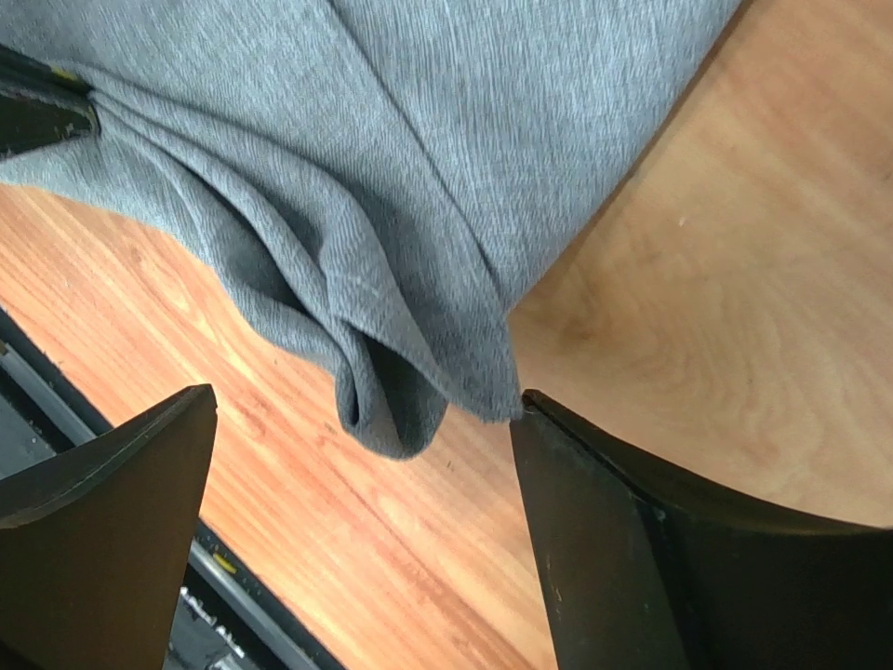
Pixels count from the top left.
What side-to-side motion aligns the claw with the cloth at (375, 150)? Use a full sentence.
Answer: Compared with the fingertips, the cloth sits off to the side by 0.004 m right.
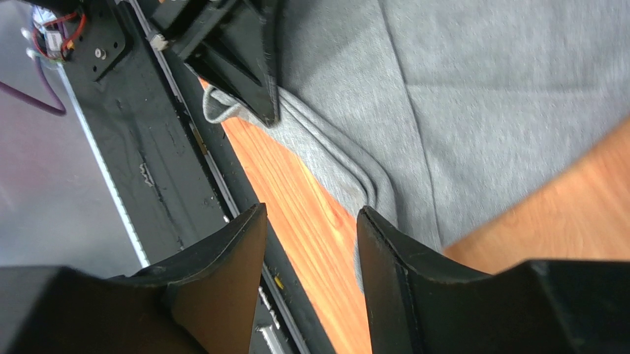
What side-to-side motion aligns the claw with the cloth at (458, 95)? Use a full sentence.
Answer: Compared with the fingertips, the cloth sits off to the side by 0.100 m right.
